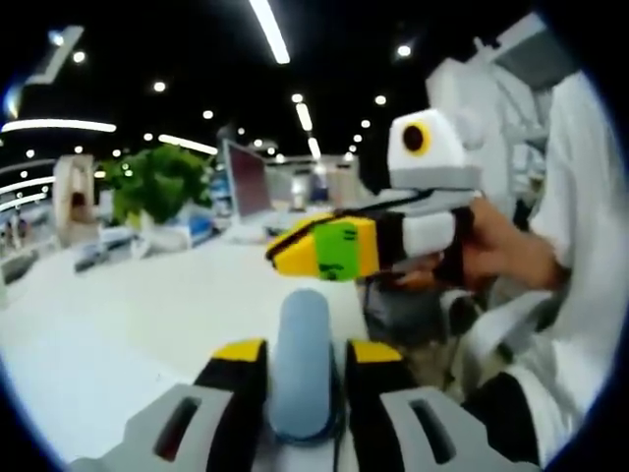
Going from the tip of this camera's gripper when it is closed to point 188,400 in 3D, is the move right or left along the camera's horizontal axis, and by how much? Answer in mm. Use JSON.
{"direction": "left", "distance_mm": 37}

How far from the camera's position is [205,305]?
0.19m

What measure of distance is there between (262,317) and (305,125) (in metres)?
5.21

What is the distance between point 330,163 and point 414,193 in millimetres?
5490

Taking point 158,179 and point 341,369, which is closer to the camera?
point 341,369

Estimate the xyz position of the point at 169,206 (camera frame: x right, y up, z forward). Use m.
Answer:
(-0.331, 0.086, 0.397)

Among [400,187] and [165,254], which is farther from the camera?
[165,254]

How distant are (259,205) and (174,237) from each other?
0.37 metres

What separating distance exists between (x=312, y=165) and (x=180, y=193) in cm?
531.5

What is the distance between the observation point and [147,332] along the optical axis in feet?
0.43

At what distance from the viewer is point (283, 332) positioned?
76 millimetres

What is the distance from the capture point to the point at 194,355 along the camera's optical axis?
0.12 metres

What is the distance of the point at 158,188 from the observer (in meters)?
0.36

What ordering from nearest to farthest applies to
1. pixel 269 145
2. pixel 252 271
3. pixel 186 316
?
pixel 186 316, pixel 252 271, pixel 269 145

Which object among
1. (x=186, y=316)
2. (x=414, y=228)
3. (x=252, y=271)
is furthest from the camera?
(x=252, y=271)

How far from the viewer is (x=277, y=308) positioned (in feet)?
0.63

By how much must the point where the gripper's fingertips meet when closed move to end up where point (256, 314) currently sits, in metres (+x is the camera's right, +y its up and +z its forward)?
(-0.049, -0.013, 0.055)

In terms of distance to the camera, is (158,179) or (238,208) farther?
(238,208)

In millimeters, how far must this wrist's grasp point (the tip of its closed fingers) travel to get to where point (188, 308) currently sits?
137

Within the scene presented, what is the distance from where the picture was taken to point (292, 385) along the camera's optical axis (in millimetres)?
61

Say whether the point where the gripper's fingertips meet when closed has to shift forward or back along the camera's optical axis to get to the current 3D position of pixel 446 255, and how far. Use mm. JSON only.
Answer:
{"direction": "forward", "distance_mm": 26}

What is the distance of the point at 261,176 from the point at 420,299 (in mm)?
721

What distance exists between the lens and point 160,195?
0.37 meters

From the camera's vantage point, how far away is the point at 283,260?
95 mm

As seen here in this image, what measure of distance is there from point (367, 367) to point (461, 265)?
0.425 ft

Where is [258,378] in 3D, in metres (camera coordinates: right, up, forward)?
(-0.024, -0.059, 0.076)

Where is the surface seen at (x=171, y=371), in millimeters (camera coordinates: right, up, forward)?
(-95, -85, 97)
